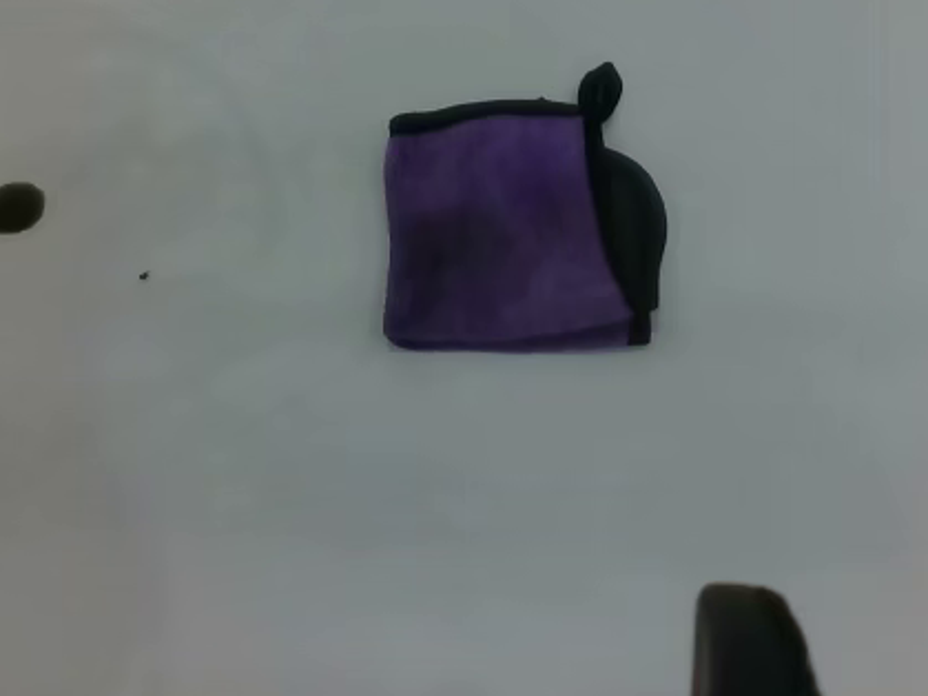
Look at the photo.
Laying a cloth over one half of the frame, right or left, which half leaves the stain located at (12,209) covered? left
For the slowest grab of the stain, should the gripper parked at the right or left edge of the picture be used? right
